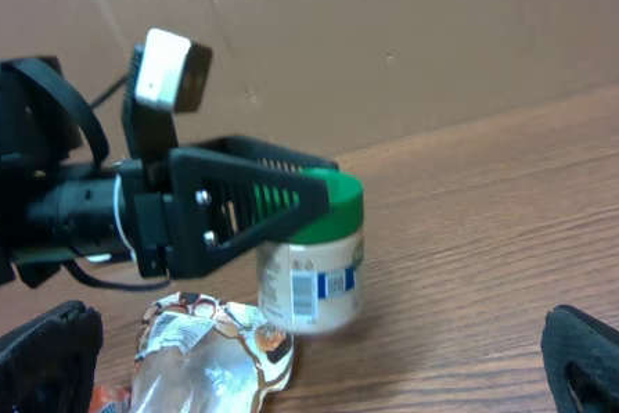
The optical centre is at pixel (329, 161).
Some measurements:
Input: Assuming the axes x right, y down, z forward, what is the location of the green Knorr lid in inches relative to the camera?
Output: (0.2, 1.2, 9.5)
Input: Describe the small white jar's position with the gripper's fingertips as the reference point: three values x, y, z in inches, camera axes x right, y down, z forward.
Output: (-0.4, 0.8, 5.8)
